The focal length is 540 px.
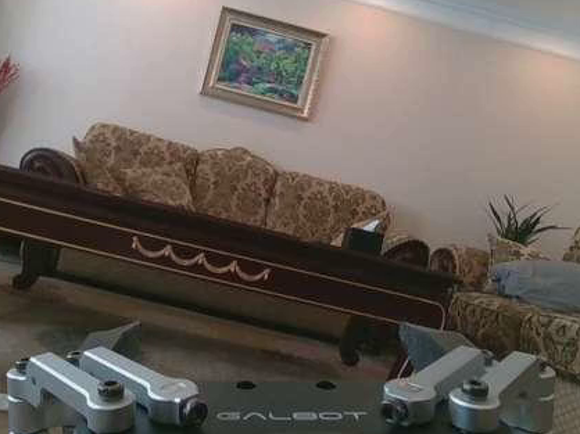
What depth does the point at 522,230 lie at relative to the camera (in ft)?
12.511

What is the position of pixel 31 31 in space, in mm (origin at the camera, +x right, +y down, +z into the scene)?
(-1827, -1317, 3673)

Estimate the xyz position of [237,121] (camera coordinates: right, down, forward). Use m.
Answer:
(-0.375, -0.686, 3.868)

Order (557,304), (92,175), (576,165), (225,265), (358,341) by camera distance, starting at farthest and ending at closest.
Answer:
(576,165) → (92,175) → (358,341) → (557,304) → (225,265)

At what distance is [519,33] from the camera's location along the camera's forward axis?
416.0 centimetres

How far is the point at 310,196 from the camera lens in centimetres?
359.4

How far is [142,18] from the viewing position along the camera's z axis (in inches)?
148.93

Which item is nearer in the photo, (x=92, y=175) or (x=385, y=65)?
(x=92, y=175)

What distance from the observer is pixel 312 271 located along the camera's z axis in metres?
1.797

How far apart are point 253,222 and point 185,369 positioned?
5.679 feet

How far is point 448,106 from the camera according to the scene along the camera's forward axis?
407.8 centimetres

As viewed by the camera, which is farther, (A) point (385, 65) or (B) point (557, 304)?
(A) point (385, 65)

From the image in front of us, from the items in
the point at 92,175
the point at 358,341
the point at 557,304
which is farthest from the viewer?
the point at 92,175

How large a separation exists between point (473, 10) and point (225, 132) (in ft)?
6.744

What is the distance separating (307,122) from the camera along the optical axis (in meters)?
3.936

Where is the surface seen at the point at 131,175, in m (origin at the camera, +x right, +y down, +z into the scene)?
(-0.971, -0.255, 3.253)

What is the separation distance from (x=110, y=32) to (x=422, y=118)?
2336mm

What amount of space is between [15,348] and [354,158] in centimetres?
287.5

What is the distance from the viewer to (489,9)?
4094mm

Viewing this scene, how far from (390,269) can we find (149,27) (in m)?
2.827

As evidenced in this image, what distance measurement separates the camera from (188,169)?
138.38 inches

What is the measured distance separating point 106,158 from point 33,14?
126.2 centimetres

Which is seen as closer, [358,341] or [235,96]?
[358,341]
